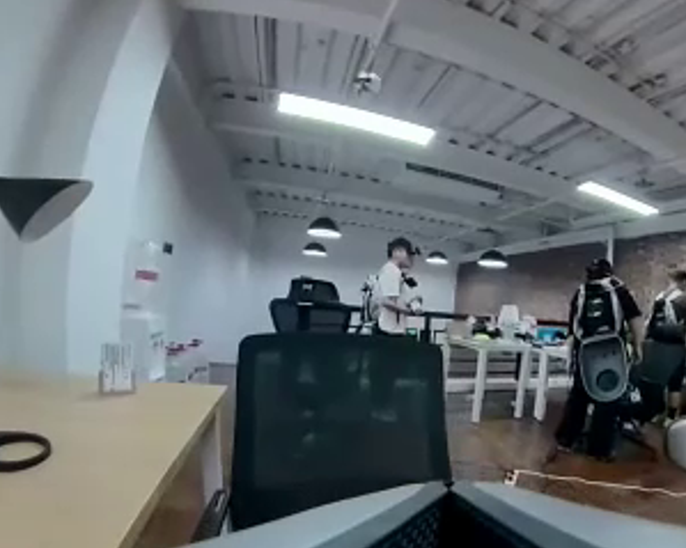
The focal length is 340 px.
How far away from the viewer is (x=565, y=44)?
193.7 centimetres

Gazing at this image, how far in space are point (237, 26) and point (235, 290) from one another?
135.11 inches

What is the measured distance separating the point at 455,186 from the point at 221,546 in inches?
188.32

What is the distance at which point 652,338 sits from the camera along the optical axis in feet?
7.407

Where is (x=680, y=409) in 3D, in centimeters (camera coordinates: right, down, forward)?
(368.8, 146.2, 247.9)

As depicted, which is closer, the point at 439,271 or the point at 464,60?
the point at 464,60

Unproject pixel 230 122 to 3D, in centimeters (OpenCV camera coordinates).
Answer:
(-120.5, -156.7, 362.9)

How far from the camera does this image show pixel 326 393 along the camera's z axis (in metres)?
0.773

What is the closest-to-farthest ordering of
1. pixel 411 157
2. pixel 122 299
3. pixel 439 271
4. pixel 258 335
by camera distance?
pixel 258 335, pixel 122 299, pixel 411 157, pixel 439 271

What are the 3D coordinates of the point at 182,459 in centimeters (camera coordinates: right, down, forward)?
(-33.5, 35.1, 63.3)

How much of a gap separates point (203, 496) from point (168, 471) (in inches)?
54.90

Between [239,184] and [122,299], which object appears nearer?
[122,299]

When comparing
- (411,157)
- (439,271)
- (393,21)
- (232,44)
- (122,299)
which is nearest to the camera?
(393,21)

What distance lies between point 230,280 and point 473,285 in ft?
11.736

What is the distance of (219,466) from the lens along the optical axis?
1.015m

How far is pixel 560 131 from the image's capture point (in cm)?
305.7

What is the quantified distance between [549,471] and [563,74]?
2796 mm

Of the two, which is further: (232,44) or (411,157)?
(411,157)

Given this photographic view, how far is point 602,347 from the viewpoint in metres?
1.848

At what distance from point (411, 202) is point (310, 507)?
4897mm

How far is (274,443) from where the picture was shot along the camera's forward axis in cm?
70.9

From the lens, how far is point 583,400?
205.6 cm

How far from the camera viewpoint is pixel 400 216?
17.712 feet
